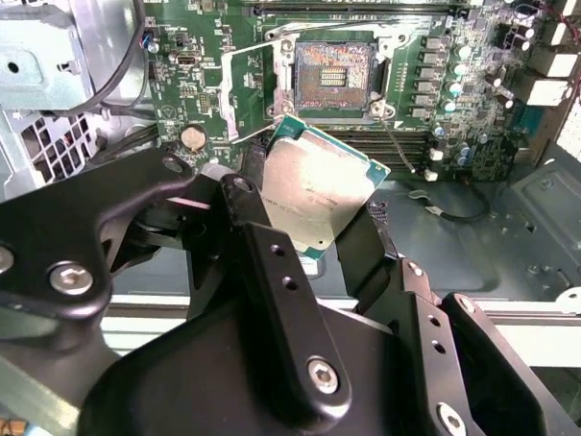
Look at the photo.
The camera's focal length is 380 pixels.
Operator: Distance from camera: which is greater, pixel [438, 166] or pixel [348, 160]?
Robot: pixel [438, 166]
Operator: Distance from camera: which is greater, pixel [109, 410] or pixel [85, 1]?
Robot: pixel [85, 1]
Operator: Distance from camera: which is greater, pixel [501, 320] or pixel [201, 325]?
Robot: pixel [501, 320]
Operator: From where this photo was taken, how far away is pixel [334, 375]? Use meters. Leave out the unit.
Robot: 0.065
